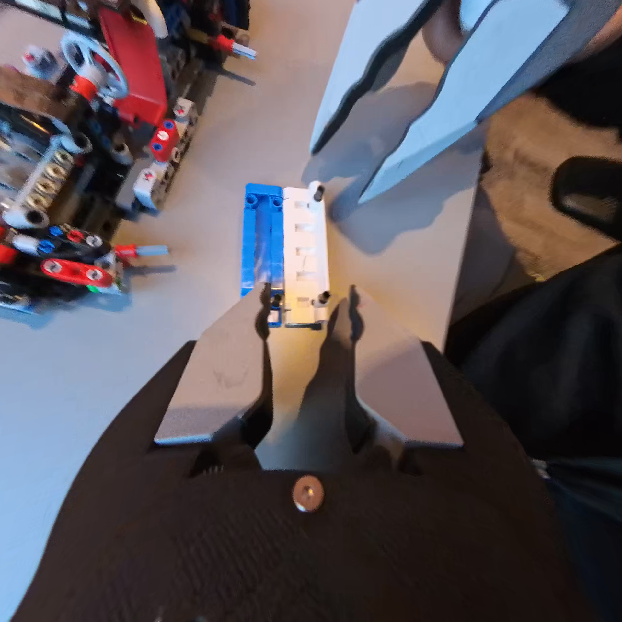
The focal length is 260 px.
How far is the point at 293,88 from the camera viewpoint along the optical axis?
7.72 inches

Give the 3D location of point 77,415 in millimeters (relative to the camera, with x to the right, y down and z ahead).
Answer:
(-110, 50, 123)

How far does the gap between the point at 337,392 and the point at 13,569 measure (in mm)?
155

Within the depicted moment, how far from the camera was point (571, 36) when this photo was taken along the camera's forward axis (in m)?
0.10

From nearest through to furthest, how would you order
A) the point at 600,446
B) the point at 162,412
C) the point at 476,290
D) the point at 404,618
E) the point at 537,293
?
the point at 404,618 → the point at 162,412 → the point at 600,446 → the point at 537,293 → the point at 476,290

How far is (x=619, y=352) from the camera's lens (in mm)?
143

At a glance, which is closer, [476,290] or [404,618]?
[404,618]

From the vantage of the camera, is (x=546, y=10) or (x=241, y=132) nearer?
(x=546, y=10)

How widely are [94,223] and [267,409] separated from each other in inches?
5.15

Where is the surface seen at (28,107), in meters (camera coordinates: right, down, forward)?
(-0.108, -0.078, 0.100)

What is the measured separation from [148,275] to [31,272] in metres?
0.04

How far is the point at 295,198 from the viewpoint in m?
0.16

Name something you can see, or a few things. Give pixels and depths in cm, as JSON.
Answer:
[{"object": "black office chair", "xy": [587, 198], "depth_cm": 26.4}, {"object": "blue-and-white panel", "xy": [286, 249], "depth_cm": 15.5}, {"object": "pale table", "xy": [84, 387], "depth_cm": 12.6}]

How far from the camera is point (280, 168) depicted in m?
0.18

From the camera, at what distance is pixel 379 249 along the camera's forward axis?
179 millimetres

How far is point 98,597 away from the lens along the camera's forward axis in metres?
0.04

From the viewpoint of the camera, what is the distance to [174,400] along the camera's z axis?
0.235ft

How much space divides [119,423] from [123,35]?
17.5 cm
